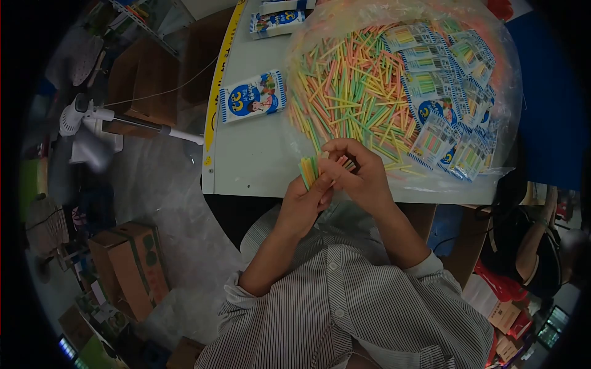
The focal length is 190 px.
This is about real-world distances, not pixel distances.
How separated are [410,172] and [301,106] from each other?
0.737 ft

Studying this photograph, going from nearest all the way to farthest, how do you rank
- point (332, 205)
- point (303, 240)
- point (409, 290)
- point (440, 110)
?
point (409, 290)
point (440, 110)
point (303, 240)
point (332, 205)

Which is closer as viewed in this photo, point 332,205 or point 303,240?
point 303,240

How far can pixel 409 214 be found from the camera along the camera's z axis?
0.456 meters

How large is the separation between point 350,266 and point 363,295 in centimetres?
5.4

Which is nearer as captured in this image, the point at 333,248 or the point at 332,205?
the point at 333,248

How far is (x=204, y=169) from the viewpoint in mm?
294

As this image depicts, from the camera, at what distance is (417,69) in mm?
250

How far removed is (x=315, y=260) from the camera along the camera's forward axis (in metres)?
0.291

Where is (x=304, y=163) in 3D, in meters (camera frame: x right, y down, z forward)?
(-0.005, -0.035, 0.228)

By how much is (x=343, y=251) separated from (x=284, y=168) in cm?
16.7

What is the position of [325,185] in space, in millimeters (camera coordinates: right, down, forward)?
(21, -9, 243)

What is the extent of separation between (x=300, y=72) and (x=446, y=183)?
0.344m

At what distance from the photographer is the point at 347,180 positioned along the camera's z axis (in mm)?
212

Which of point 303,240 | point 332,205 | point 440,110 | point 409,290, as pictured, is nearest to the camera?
point 409,290

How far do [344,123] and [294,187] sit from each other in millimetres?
137

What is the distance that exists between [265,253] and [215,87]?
0.300 m

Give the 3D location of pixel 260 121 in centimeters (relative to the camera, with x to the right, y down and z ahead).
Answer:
(-8.0, -11.7, 29.0)

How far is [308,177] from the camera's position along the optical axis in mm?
241

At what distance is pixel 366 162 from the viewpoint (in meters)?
0.210

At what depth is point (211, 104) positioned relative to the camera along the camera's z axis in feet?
0.915

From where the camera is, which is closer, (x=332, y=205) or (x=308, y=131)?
(x=308, y=131)

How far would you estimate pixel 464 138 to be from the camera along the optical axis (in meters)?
0.274
